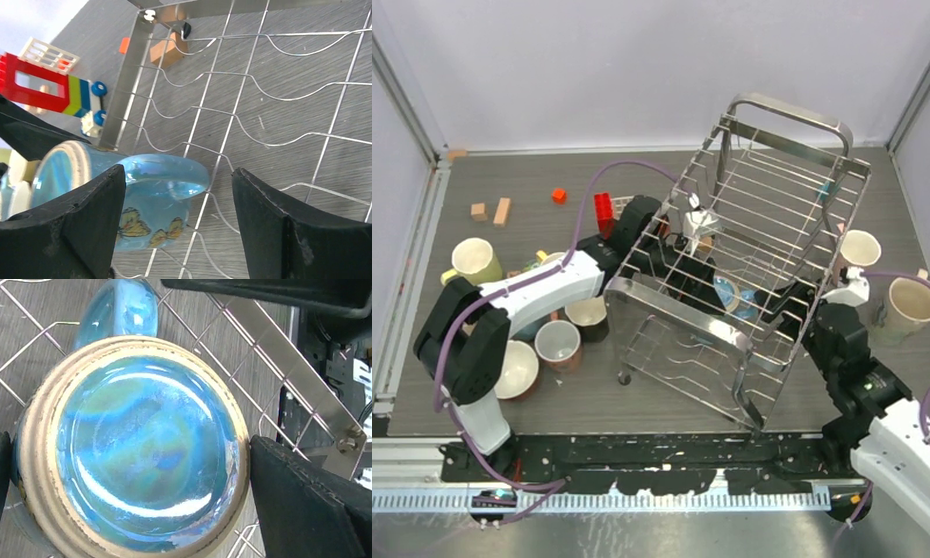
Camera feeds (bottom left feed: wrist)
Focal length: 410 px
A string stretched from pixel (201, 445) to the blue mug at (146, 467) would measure 22 millimetres.
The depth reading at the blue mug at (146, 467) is 134 millimetres.
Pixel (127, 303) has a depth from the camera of 163 millimetres.
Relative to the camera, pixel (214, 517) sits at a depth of 137 millimetres.
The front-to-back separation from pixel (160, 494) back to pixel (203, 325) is 231 millimetres.
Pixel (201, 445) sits 144 millimetres from the camera.
